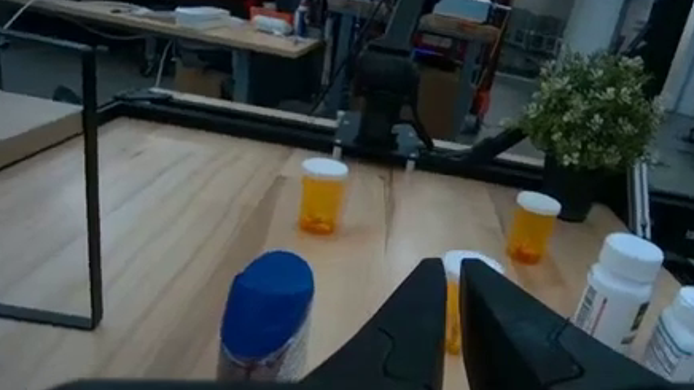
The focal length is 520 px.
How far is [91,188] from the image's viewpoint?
320 mm

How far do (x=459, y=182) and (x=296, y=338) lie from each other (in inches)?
20.00

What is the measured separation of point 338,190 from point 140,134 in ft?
1.141

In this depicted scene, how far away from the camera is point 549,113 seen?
1.958ft

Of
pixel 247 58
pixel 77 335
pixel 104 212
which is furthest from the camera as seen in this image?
pixel 247 58

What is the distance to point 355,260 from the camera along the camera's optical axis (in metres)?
0.486

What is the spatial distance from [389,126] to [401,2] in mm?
203

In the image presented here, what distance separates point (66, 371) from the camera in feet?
1.053

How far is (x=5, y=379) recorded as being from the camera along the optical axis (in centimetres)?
31.2

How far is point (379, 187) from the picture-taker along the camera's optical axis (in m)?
0.673

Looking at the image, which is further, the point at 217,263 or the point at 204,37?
the point at 204,37

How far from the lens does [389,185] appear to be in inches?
26.93

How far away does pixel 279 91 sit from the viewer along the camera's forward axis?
3271 millimetres

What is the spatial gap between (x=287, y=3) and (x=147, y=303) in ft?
9.715

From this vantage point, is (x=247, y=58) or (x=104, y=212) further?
(x=247, y=58)

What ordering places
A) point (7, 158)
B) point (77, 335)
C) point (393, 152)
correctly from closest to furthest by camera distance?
point (7, 158) < point (77, 335) < point (393, 152)

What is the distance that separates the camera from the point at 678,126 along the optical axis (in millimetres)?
3977

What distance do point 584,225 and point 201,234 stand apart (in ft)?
1.573

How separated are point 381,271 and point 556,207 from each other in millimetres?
198

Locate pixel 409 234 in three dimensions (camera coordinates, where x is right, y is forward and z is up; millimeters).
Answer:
(69, 553, -43)

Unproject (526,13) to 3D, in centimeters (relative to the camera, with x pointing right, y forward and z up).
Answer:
(162.4, 449.8, 164.6)

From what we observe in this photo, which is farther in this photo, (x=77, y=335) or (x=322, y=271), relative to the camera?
(x=322, y=271)

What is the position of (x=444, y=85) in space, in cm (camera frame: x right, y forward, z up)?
(57.5, 295.7, 63.9)
